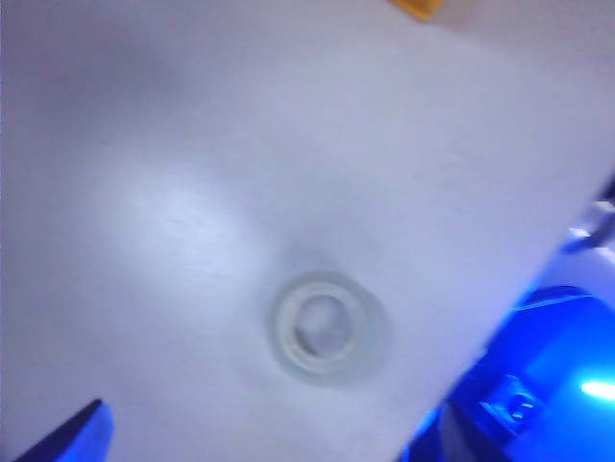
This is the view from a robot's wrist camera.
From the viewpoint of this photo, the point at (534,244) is 200mm away.
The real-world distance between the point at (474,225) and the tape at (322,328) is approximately 84mm.
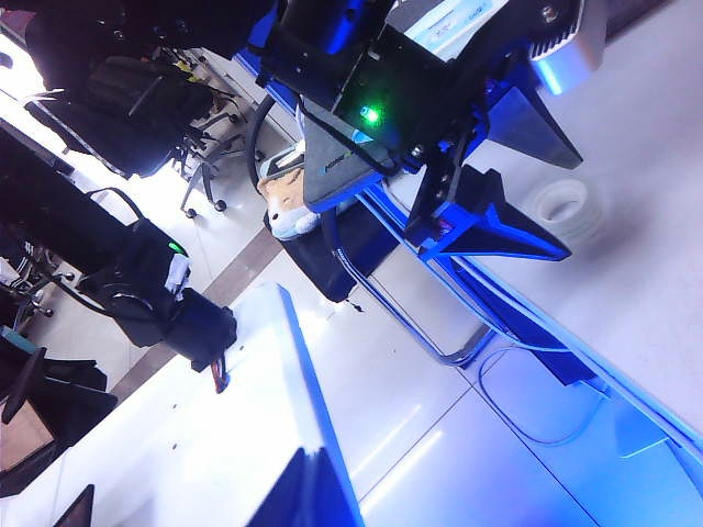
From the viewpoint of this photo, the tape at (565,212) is 333mm away.
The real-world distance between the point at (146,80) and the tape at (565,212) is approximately 2431mm.
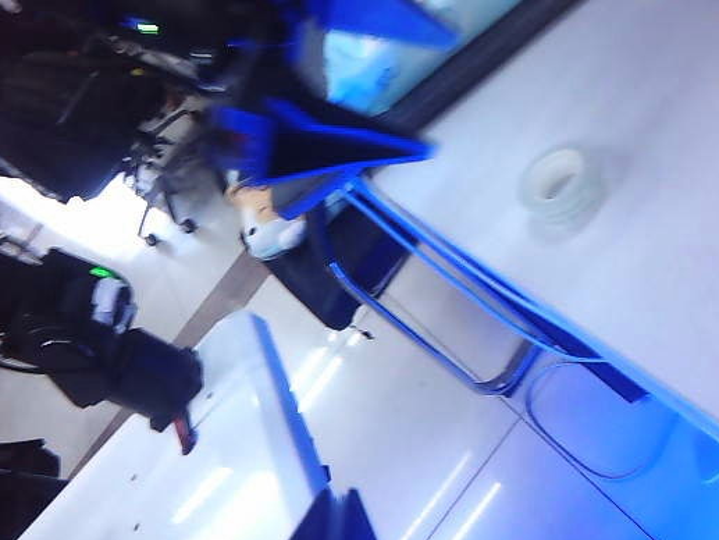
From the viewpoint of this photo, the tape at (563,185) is 355mm away.
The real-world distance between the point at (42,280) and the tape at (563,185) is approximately 355mm.
